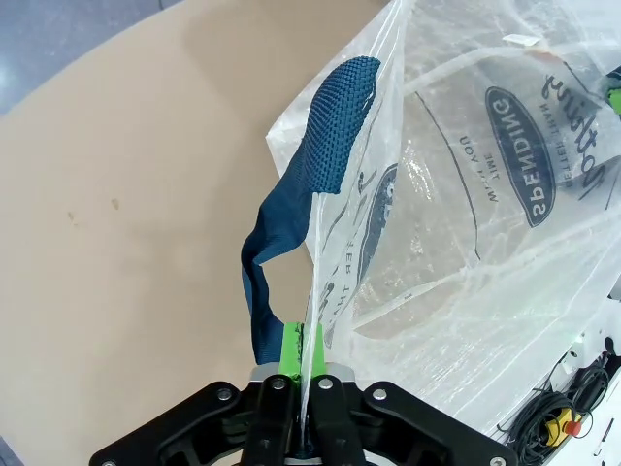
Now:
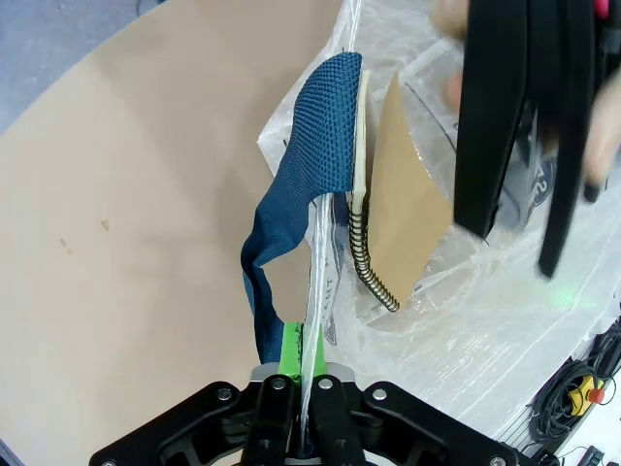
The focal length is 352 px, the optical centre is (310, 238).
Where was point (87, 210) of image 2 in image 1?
[99, 187]
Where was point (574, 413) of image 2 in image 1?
[550, 443]
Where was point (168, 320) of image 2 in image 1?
[165, 306]
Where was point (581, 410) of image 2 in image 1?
[557, 441]
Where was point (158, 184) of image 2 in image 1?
[172, 171]
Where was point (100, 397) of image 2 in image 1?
[87, 374]
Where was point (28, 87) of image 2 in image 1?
[45, 61]
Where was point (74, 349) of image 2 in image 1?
[66, 324]
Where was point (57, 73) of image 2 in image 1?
[76, 51]
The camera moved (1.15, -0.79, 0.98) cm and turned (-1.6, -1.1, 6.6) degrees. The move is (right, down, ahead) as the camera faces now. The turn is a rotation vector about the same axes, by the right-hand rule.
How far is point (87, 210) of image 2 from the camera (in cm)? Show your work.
Match in image 1: (99, 187)
Lens distortion: too large to triangulate
Depth by eye ≈ 33.1 cm
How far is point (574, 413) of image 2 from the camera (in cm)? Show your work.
Match in image 1: (550, 443)
Lens distortion: too large to triangulate
Depth by eye ≈ 54.1 cm
